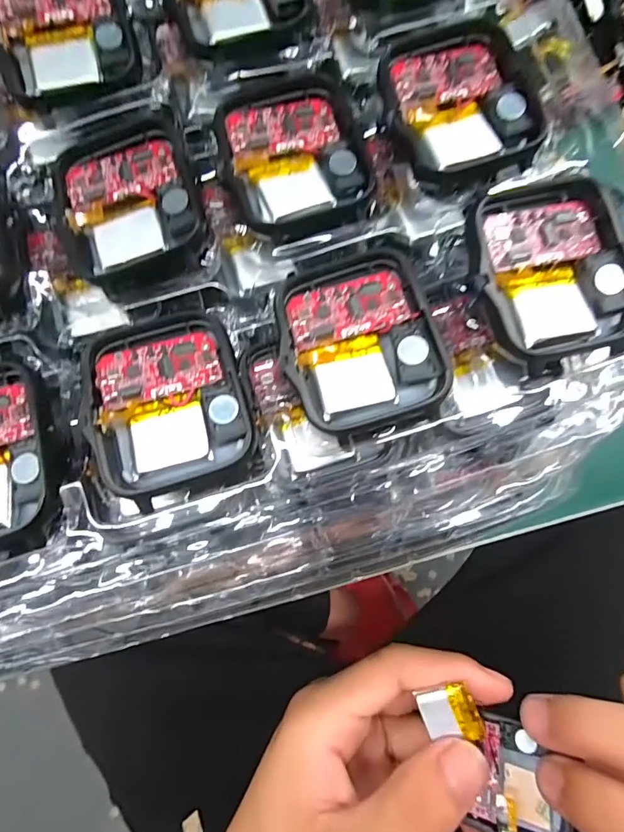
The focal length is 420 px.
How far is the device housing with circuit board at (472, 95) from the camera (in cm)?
11.6
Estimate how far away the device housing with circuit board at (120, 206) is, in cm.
11.5
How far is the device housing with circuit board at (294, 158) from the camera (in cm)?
11.6
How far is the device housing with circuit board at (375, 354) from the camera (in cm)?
10.7
